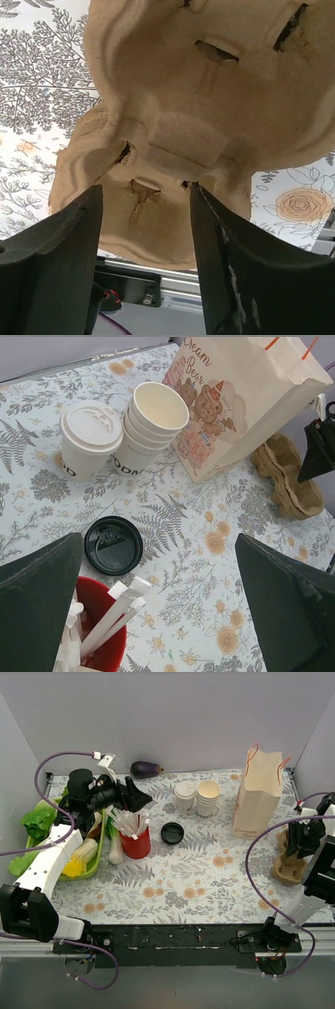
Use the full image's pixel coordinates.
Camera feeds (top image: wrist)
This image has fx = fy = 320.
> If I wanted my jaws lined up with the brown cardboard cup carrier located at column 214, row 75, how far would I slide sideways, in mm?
Should be 31 mm right.
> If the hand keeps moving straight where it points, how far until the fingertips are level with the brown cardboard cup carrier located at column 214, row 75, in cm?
That'd be 3.9 cm.
